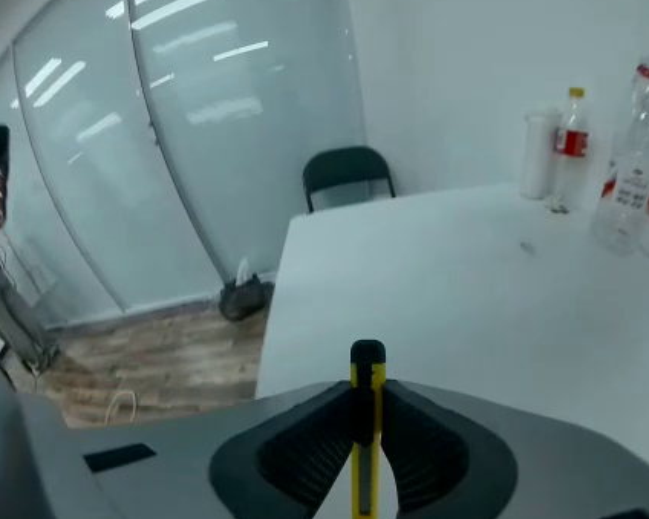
[INFO] the knife at <366, 447> z-depth: 9.1cm
[INFO] point <340, 259> compared to point <260, 166>, nearer: point <340, 259>
[INFO] estimated depth of point <441, 348>: 19.2cm
[INFO] estimated 3D distance, the knife at <366, 447> to point <161, 306>: 216.0cm
[INFO] closer: point <218, 207> or point <363, 178>: point <363, 178>
[INFO] point <161, 306> camera distance: 174.6cm
[INFO] point <485, 389> z-depth: 14.7cm
[INFO] dist point <441, 348> to point <218, 207>: 144.6cm
